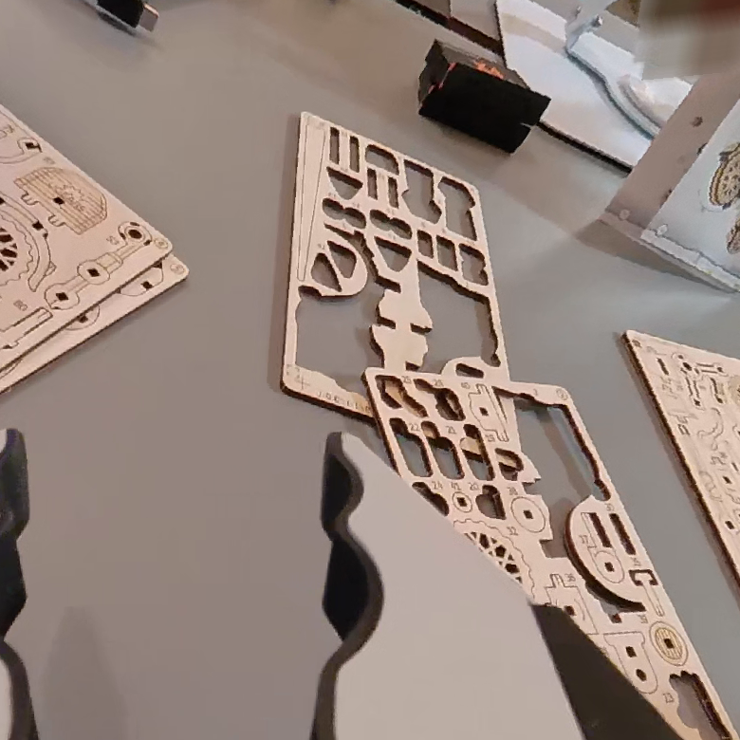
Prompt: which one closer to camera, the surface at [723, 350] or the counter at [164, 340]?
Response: The counter at [164, 340].

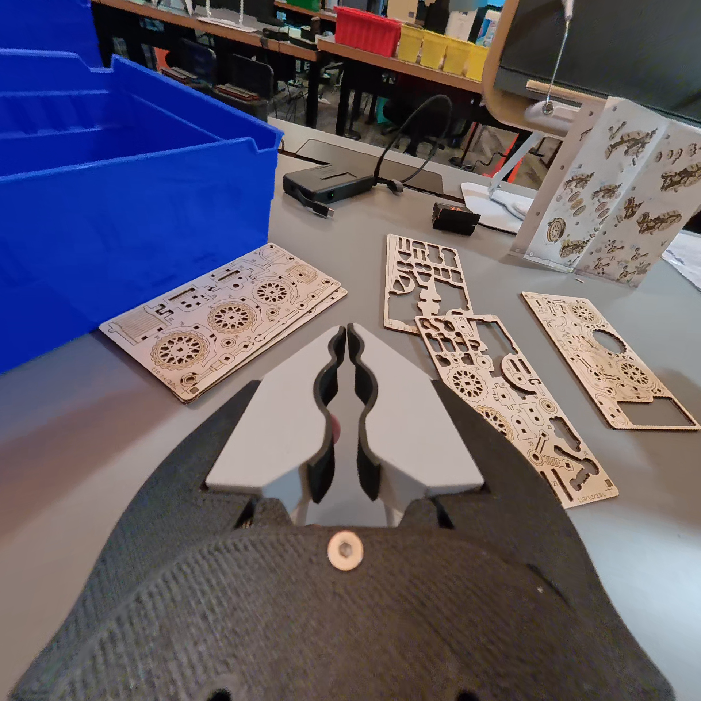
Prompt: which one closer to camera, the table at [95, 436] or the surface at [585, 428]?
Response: The table at [95, 436].

